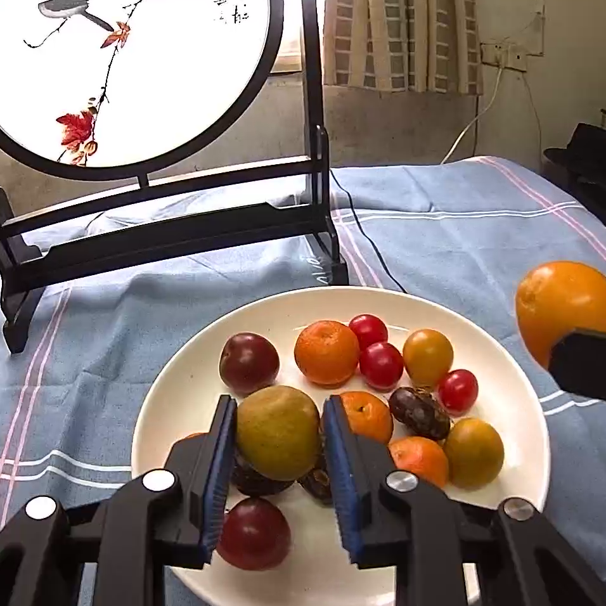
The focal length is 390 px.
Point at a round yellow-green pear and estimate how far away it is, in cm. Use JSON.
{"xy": [278, 432], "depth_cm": 10.4}
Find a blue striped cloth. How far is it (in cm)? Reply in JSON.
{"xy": [443, 238], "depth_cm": 43.2}
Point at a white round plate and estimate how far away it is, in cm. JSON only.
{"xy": [183, 402], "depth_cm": 25.4}
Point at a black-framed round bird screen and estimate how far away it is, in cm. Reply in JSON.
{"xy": [120, 32], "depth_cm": 24.9}
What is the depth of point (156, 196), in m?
0.349
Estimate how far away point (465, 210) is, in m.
0.486
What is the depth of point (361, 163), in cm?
106.5
